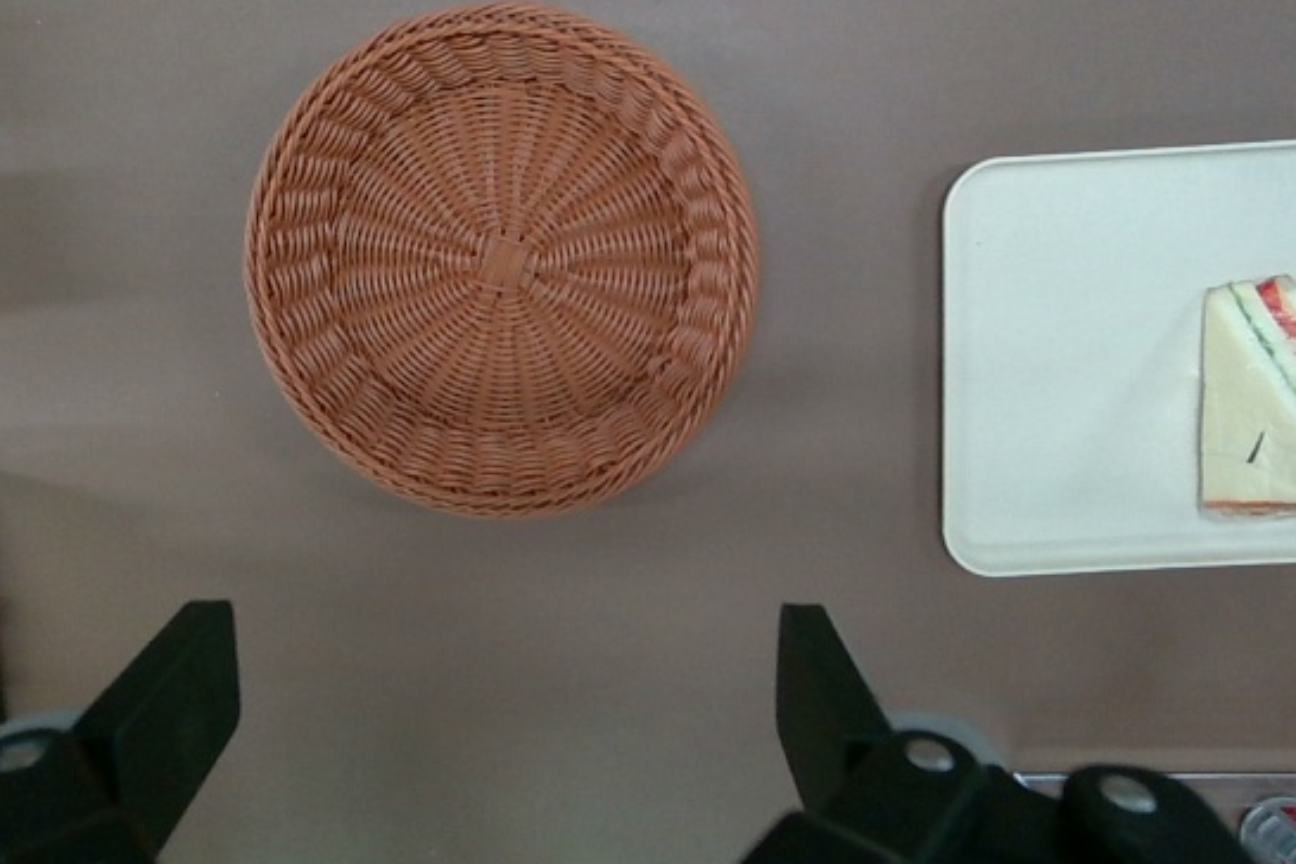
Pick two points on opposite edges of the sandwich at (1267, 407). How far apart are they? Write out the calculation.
Actual size ≈ 15.3 cm
Edges: (1267, 278), (1267, 516)
Apparent size = 516 − 278 = 238 px
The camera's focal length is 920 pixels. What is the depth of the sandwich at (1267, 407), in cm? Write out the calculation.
Distance from the camera = focal length × actual size ÷ apparent size = 920 × 15.3 ÷ 238 = 59.1 cm
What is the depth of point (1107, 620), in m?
0.600
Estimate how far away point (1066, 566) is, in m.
0.594
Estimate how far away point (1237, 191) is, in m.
0.553
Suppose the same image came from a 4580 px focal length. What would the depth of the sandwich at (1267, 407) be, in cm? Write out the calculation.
Distance from the camera = focal length × actual size ÷ apparent size = 4580 × 15.3 ÷ 238 = 294.4 cm
